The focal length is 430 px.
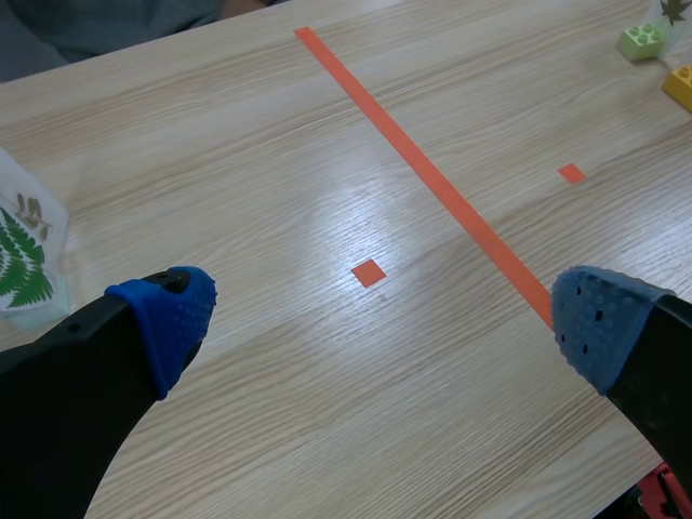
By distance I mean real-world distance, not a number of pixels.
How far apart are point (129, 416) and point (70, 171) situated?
0.374m

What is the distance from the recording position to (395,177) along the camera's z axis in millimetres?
371

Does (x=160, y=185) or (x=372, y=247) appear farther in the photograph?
(x=160, y=185)

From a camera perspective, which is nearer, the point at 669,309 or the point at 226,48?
the point at 669,309

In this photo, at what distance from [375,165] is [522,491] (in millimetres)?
269

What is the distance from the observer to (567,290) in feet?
0.333

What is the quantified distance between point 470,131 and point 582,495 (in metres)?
0.303

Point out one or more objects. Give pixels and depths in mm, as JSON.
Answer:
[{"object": "fern card", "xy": [22, 261], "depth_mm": 271}]

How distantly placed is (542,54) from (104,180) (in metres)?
0.456

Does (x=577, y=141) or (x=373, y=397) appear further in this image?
(x=577, y=141)

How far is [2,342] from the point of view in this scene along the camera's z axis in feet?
0.982

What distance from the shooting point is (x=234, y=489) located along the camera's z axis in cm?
25.5

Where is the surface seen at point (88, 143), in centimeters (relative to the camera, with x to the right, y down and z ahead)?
(-24.3, -11.6, 39.1)

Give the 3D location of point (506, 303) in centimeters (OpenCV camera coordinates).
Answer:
(11.6, 2.6, 31.3)

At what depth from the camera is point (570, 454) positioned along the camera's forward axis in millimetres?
263

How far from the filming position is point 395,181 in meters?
0.369

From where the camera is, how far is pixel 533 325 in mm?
304

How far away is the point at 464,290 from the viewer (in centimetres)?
31.8
